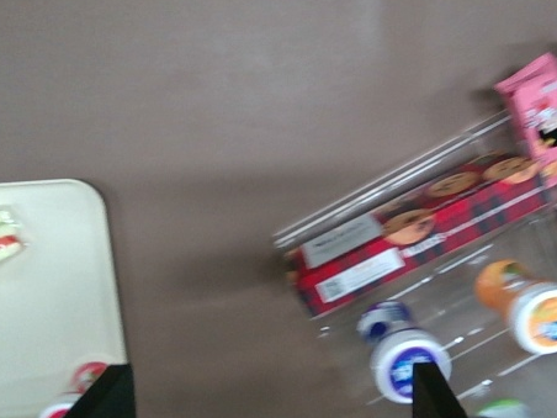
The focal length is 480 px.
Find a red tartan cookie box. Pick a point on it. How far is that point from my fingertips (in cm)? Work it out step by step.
Where the fingertips would meet: at (277, 367), depth: about 15.5 cm
Red tartan cookie box: at (492, 190), depth: about 40.5 cm
Ahead = object depth - fingertip depth = 40.5 - 15.5 = 25.0 cm
Right of the fingertips: about 16.8 cm
Down from the fingertips: about -6.5 cm
Straight-line distance = sqrt(ahead^2 + right^2 + down^2) = sqrt(25.0^2 + 16.8^2 + (-6.5)^2) = 30.8 cm
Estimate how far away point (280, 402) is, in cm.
54.5
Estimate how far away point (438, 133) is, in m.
0.50
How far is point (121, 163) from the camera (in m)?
0.48
